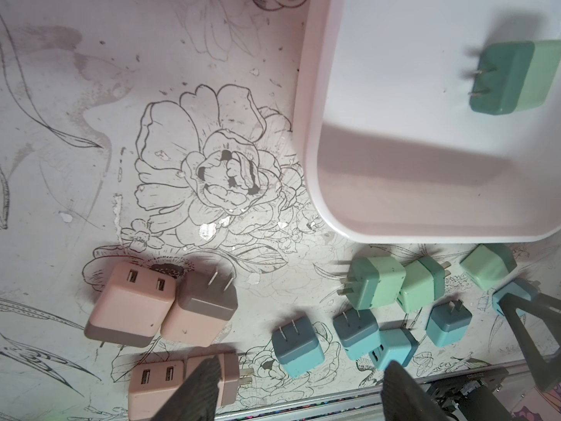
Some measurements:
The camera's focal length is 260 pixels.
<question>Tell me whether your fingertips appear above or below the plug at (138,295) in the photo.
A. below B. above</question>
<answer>A</answer>
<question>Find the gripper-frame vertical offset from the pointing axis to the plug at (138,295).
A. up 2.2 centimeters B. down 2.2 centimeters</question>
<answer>B</answer>
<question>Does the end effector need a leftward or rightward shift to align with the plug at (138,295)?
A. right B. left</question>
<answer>B</answer>
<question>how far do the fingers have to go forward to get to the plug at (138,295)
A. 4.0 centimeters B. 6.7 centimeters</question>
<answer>B</answer>
